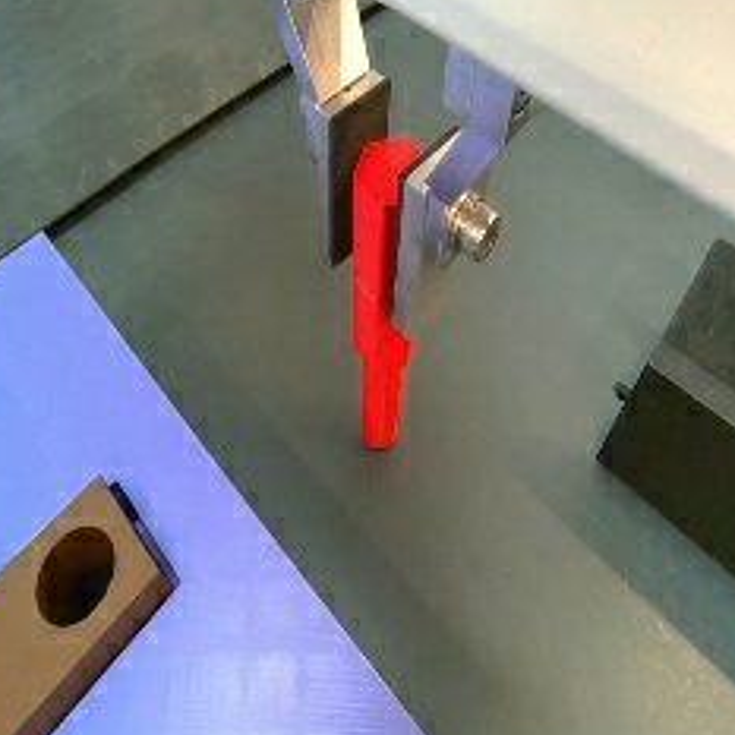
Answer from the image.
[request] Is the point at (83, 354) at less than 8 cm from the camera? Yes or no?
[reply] no
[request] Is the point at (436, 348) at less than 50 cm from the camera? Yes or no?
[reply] yes
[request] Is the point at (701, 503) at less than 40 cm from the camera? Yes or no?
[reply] yes
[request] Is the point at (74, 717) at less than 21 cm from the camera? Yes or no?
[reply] yes
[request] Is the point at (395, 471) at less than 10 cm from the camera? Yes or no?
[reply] no
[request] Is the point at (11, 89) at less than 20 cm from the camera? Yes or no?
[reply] no
